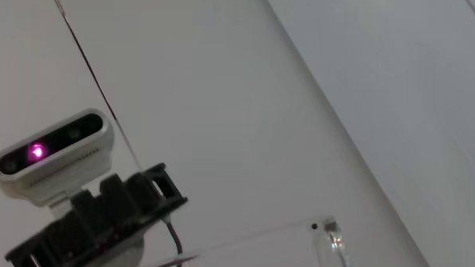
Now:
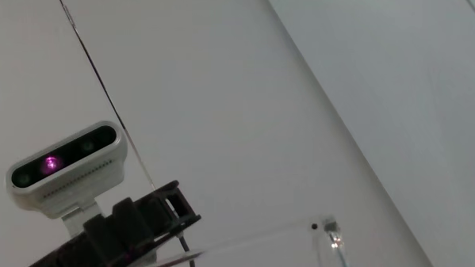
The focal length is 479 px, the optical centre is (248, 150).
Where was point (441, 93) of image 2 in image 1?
[432, 88]
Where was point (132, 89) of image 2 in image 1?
[124, 82]
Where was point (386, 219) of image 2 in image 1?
[377, 212]
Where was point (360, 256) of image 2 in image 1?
[350, 249]
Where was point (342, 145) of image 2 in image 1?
[334, 139]
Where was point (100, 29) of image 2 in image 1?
[92, 21]
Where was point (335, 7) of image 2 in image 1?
[328, 1]
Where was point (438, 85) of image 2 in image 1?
[429, 81]
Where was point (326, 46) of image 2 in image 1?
[318, 40]
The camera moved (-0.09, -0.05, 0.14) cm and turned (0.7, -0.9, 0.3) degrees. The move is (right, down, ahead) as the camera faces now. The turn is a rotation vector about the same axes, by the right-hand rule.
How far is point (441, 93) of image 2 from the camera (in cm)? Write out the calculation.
Match in image 1: (432, 88)
Lens distortion: small
With the camera's turn undone = (432, 88) rotated by (-0.7, 0.9, -0.3) degrees = (440, 93)
Disparity in x = 440 - 441 = -1 px, too small to triangulate
Estimated depth ≈ 60.1 cm
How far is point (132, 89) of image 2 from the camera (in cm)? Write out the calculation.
Match in image 1: (124, 82)
Lens distortion: small
With the camera's turn undone = (124, 82) rotated by (-0.7, 0.9, -0.3) degrees = (132, 89)
Disparity in x = 132 - 132 = 0 px, too small to triangulate
Estimated depth ≈ 76.5 cm
